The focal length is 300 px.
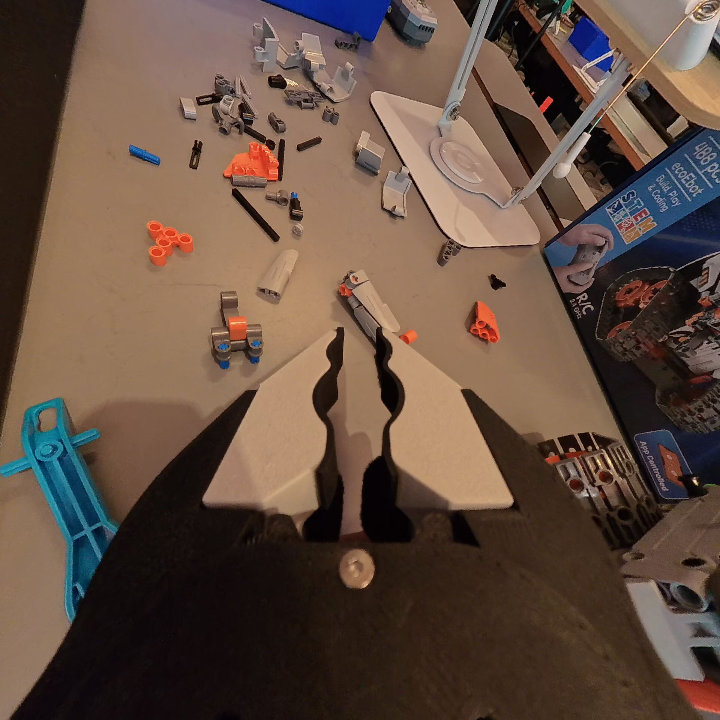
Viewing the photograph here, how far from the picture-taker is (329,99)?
0.31m

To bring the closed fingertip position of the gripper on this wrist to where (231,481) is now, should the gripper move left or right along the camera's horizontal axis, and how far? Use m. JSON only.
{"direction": "left", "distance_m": 0.029}

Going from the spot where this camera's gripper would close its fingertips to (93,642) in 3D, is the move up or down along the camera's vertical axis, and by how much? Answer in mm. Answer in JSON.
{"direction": "down", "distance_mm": 56}

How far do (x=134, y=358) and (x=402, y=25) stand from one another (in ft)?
1.96

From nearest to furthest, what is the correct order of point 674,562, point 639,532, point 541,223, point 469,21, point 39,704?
point 39,704 → point 674,562 → point 639,532 → point 541,223 → point 469,21

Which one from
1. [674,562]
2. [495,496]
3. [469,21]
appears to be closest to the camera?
[495,496]

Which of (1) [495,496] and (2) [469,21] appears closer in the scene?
(1) [495,496]

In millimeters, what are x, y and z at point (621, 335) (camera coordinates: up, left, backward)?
(23, -244, -282)

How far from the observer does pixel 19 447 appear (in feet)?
0.39

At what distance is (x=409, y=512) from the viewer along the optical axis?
74 millimetres

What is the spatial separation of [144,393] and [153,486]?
9.7cm

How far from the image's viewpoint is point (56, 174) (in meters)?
0.17

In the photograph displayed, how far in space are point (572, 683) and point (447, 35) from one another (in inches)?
32.73

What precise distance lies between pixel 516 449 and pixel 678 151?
35.3 centimetres

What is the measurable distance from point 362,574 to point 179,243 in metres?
0.19

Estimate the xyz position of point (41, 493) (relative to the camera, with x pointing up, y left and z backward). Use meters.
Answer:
(-0.052, 0.123, -0.117)

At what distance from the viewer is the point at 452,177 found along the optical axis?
13.05 inches

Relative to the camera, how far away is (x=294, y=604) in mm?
45

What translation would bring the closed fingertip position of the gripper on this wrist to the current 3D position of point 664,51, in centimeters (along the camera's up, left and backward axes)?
(17.5, -18.7, -3.3)

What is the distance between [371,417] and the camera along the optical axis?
0.19 metres

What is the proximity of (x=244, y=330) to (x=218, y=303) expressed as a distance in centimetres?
3.8

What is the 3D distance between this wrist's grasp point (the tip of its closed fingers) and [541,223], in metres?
0.37

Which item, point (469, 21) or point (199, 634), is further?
point (469, 21)

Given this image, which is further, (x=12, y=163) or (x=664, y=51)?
(x=664, y=51)

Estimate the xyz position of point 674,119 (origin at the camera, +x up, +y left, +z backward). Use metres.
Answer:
(1.963, -2.567, -2.469)

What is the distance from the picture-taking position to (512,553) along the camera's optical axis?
0.181 feet

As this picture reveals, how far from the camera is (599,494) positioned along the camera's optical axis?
13.5 centimetres
